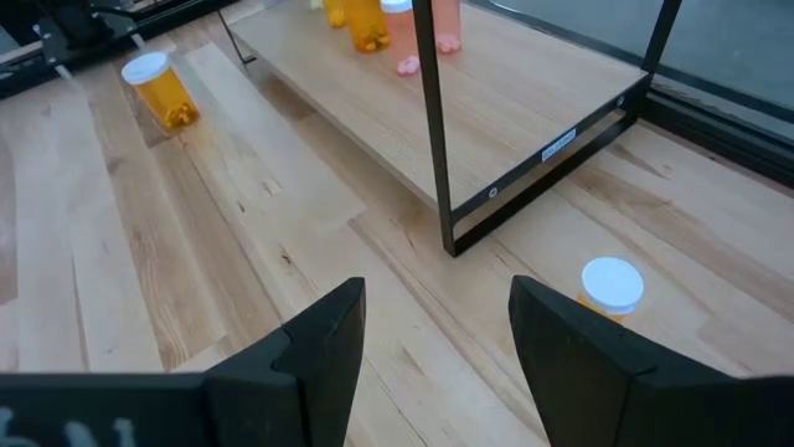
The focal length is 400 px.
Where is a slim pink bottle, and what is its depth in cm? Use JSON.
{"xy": [450, 39], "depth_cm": 34.8}
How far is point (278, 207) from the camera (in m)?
0.337
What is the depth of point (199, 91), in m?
0.482
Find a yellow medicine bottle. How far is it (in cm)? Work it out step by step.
Pixel: (147, 72)
Opposite edges: (145, 100), (179, 81)
Apparent size = √((179 − 145)² + (100 − 81)²) = 39 px
True size ≈ 3.8 cm
Depth = focal length × true size / apparent size = 400 × 3.8 / 39 = 39.0 cm
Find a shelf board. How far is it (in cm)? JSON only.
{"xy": [527, 82], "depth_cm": 31.4}
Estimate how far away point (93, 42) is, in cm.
56.8
